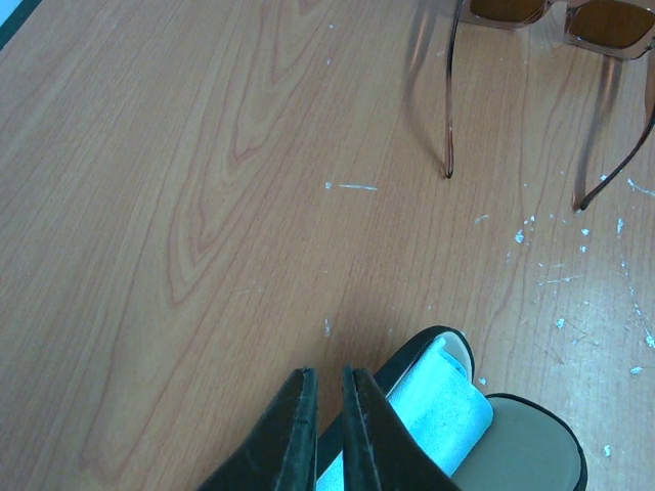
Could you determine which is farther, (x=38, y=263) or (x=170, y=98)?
(x=170, y=98)

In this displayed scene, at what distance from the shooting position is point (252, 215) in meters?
0.249

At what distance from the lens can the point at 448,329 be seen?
0.184m

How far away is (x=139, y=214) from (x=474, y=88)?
0.246 m

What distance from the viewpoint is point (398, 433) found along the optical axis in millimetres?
63

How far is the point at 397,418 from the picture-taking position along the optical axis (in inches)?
2.69

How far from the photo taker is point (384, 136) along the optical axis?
272 millimetres

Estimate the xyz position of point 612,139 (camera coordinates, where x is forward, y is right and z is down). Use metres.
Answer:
(0.278, 0.202, -0.075)

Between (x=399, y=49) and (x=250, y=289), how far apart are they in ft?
0.692

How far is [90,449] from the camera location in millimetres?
201

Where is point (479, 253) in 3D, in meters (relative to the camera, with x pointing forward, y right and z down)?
(0.245, 0.095, 0.004)

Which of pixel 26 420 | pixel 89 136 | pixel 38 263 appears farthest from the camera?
pixel 89 136

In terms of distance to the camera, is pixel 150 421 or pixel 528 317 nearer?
pixel 150 421

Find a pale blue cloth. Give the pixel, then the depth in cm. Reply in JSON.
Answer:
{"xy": [440, 420], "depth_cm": 19.9}

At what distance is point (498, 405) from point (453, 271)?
0.077 meters

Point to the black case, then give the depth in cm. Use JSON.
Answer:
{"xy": [537, 450], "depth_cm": 17.5}

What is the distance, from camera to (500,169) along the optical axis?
267 mm

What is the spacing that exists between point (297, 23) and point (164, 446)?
29.8cm

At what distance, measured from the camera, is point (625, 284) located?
241mm
